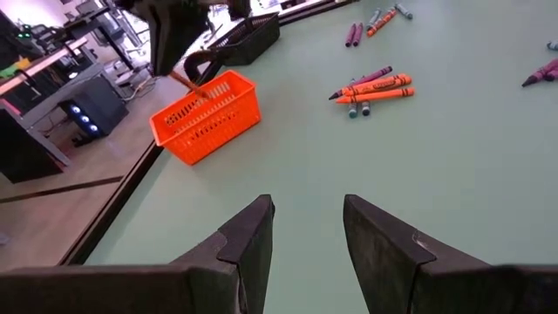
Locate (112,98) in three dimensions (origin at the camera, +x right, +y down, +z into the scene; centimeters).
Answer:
(-160.1, -58.5, 265.9)

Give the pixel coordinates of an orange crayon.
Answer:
(186, 82)

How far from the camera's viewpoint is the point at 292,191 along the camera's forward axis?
11.85 inches

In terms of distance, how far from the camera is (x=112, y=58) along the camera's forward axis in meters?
3.028

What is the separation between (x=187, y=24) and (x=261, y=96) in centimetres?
18.2

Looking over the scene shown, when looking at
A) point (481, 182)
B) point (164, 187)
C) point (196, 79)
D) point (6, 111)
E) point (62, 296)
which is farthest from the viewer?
point (6, 111)

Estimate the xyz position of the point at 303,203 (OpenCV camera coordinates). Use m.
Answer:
(0.022, 0.044, 0.282)

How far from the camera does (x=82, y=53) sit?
2537 mm

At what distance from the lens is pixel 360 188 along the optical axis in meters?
0.270

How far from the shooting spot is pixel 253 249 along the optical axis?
70mm

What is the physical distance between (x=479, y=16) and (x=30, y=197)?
300.4 cm

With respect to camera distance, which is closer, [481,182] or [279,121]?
[481,182]

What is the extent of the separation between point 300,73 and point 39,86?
2767mm

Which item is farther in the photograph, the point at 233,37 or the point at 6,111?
the point at 6,111

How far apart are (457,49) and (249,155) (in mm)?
316

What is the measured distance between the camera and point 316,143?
34.6 cm

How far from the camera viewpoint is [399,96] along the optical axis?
1.149 ft

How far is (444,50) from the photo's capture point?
1.276 ft
